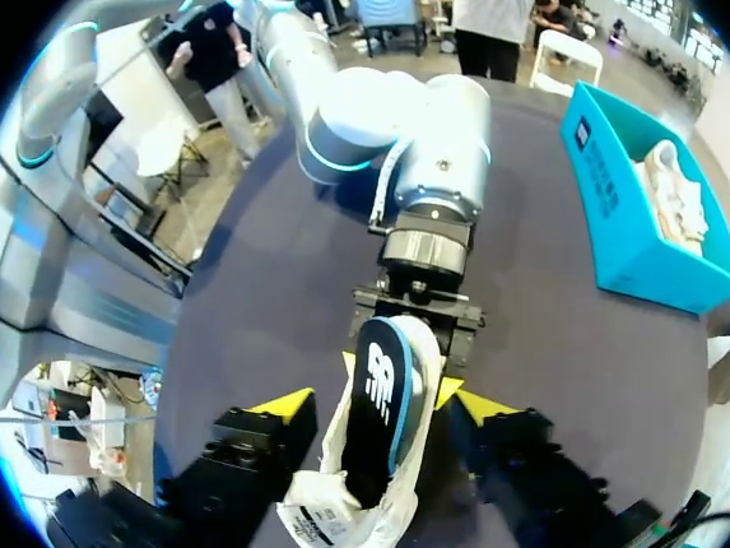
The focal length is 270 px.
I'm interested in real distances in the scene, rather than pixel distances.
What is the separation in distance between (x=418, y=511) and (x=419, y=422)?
6.06 inches

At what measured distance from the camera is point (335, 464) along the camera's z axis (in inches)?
7.18

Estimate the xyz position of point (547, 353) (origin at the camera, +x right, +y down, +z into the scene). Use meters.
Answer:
(0.212, 0.090, 0.250)

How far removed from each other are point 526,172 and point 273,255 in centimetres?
42.8

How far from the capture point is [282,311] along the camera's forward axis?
1.131 feet

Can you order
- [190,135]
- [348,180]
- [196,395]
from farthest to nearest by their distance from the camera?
[190,135], [348,180], [196,395]

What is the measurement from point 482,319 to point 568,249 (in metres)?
0.202

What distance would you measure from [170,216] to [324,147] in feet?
7.608

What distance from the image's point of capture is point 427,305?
0.784 feet

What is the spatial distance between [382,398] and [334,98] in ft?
0.916

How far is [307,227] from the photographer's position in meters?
0.396

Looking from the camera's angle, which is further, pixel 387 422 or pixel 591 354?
pixel 591 354

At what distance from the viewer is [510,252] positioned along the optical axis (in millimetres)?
313

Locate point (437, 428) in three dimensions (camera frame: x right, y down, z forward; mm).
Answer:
(76, 166, 246)

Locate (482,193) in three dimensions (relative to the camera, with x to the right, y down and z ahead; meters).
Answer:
(0.120, -0.086, 0.251)

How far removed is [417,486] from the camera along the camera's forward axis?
0.221m

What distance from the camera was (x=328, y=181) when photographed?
36.2cm

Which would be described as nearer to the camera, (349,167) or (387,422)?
(387,422)

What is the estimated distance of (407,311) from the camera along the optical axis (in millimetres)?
250

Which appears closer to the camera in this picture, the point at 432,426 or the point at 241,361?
the point at 432,426

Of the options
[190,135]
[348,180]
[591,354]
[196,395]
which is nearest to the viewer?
[591,354]

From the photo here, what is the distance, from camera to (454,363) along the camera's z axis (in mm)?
231

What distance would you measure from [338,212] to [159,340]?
0.636 meters
